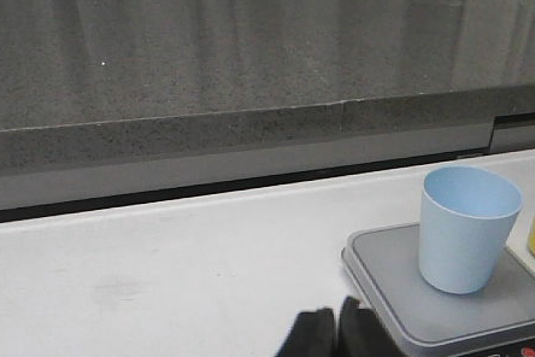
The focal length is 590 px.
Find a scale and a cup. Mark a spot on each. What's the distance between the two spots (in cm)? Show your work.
Scale: pixel (495, 347), depth ≈ 44.9 cm
Cup: pixel (471, 205), depth ≈ 48.1 cm
Offset in the image plane ≈ 10.8 cm
Depth offset = 48.1 - 44.9 = 3.2 cm
Distance = √(offset in the image plane² + depth offset²) = √(10.8² + 3.2²) = 11.3 cm
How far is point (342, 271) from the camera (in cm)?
54.5
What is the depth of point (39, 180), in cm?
56.7
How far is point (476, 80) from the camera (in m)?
0.717
